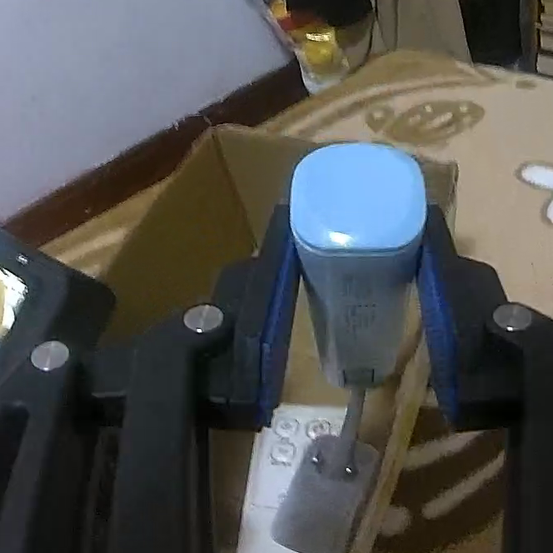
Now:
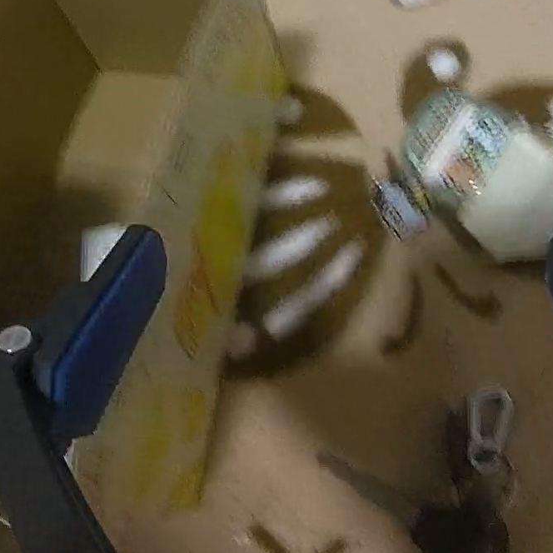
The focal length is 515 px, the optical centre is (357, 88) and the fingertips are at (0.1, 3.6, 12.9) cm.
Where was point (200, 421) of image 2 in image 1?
out of view
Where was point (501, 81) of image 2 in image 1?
out of view
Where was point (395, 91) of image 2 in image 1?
[552, 311]
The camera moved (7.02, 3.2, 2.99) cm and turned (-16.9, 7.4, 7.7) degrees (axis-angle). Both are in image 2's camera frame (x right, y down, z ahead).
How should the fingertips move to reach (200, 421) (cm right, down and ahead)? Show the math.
In image 1: out of view, so can't triangulate
Estimated depth ≈ 17.8 cm
Right of the camera ≈ -6.7 cm
Down from the camera ≈ 14.2 cm
From the fingertips = (right, down, depth) - fingertips = (-6.7, 14.2, 17.8) - (0.1, 3.6, 12.9) = (-6.8, 10.6, 4.9) cm
Between the fingers? no
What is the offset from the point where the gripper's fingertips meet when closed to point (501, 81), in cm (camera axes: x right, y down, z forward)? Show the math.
In image 1: out of view, so can't triangulate
Estimated depth ≈ 28.3 cm
Right of the camera ≈ 8.1 cm
Down from the camera ≈ -0.4 cm
From the fingertips = (right, down, depth) - fingertips = (8.1, -0.4, 28.3) - (0.1, 3.6, 12.9) = (8.0, -4.0, 15.4) cm
Between the fingers? no
